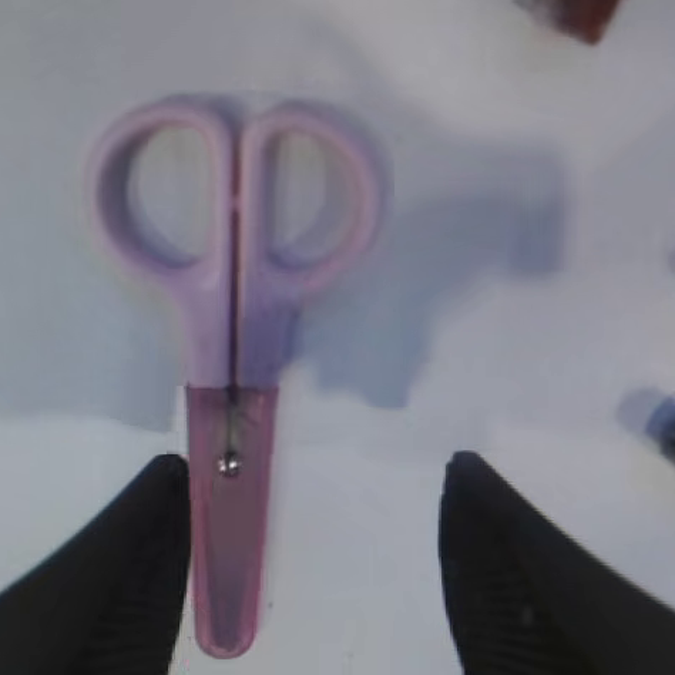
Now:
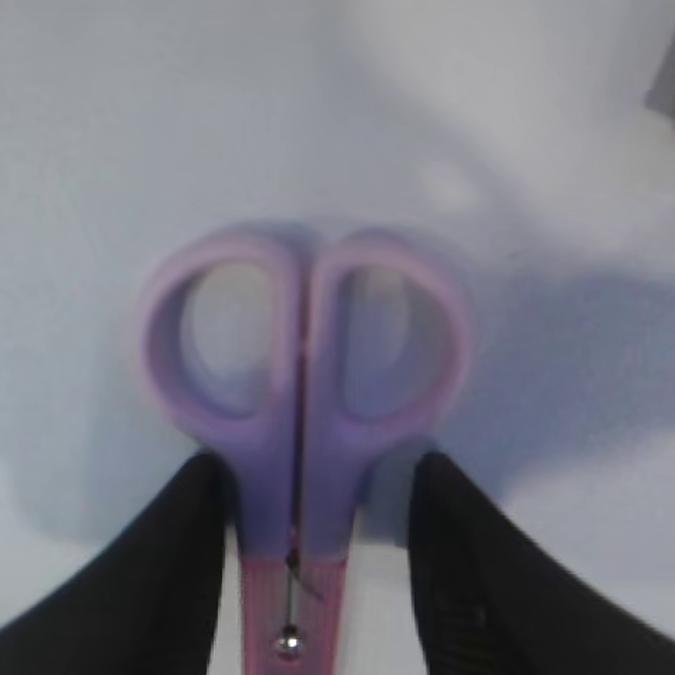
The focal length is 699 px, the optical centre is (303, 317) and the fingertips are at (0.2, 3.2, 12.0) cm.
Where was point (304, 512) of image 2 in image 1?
[240, 349]
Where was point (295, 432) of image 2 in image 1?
[231, 278]
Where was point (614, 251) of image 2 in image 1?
[484, 125]
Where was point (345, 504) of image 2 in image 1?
[274, 340]
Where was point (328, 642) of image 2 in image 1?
[263, 462]
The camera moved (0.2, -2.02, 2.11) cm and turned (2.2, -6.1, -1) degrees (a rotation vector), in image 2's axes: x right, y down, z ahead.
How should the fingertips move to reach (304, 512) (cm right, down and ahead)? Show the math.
In image 1: (240, 349)
Lens distortion: small
Corrected for the turn = (240, 349) rotated by (-2.2, 6.1, 1) degrees = (314, 375)
Parallax in y = 375 - 512 = -137 px
Pixels from centre = 375 - 317 = 58 px
Depth = (focal length · move down - pixels from centre · move ahead) / parallax = (699 · (-2.02) - 58 · 2.11) / (-137) = (-1411.98 - 122.38) / (-137) = -1534.36 / (-137) = 11.2 cm
Right of the camera = (x - centre x) · depth / focal length = (304 - 303) · 11.2 / 699 = 0.0 cm
Down from the camera = (y - centre y) · depth / focal length = (512 - 317) · 11.2 / 699 = 3.1 cm
From the fingertips = (right, down, depth) - fingertips = (0.0, 3.1, 11.2) - (0.2, 3.2, 12.0) = (-0.2, -0.1, -0.8) cm
Would closing now pinch that exact spot? yes
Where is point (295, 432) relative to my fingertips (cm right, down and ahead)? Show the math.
In image 1: (231, 278)
Lens distortion: small
Corrected for the turn = (231, 278) rotated by (-2.2, 6.1, 1) degrees = (306, 304)
Parallax in y = 304 - 432 = -128 px
Pixels from centre = 304 - 317 = -13 px
Depth = (focal length · move down - pixels from centre · move ahead) / parallax = (699 · (-2.02) - (-13) · 2.11) / (-128) = (-1411.98 - (-27.43)) / (-128) = -1384.55 / (-128) = 10.8 cm
Right of the camera = (x - centre x) · depth / focal length = (295 - 303) · 10.8 / 699 = -0.1 cm
Down from the camera = (y - centre y) · depth / focal length = (432 - 317) · 10.8 / 699 = 1.8 cm
From the fingertips = (right, down, depth) - fingertips = (-0.1, 1.8, 10.8) - (0.2, 3.2, 12.0) = (-0.3, -1.4, -1.2) cm
Would closing now pinch that exact spot? maybe
